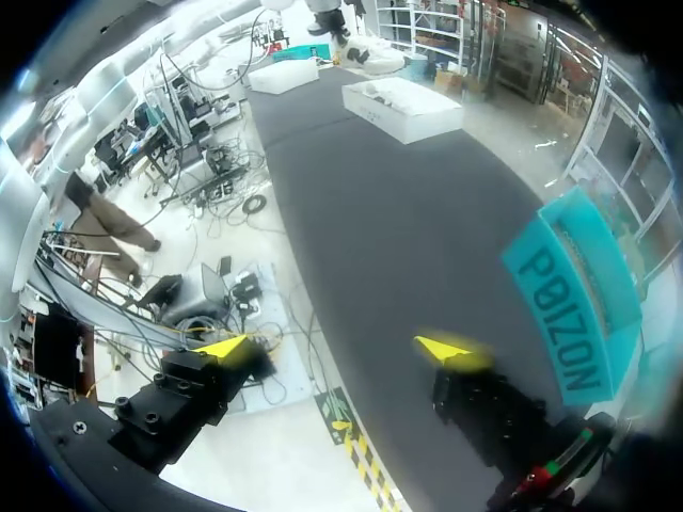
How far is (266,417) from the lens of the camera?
0.89 meters

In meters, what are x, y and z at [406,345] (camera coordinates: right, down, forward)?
(0.122, 0.149, 0.350)

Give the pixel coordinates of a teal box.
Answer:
(571, 309)

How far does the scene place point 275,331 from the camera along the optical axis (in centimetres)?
104.1

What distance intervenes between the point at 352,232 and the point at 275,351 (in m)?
0.79

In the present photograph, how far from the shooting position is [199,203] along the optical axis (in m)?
1.74

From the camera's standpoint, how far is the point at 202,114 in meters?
2.33

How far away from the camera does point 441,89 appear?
228.6cm

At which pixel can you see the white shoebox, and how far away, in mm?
(400, 107), 568 mm

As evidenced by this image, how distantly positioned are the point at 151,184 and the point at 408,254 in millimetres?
3410

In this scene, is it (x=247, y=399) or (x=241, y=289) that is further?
(x=241, y=289)

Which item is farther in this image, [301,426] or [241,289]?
[241,289]

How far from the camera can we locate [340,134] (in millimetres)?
673

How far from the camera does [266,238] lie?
1447 millimetres

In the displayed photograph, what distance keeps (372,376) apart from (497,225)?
1.434 feet

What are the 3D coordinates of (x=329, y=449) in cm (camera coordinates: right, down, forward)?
(-2.5, 93.2, 79.8)

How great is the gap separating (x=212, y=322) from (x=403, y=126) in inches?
47.31

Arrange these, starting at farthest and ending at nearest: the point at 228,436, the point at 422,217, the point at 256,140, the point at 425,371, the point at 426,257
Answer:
the point at 256,140 > the point at 228,436 > the point at 422,217 > the point at 426,257 > the point at 425,371

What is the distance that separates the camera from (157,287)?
2.708ft
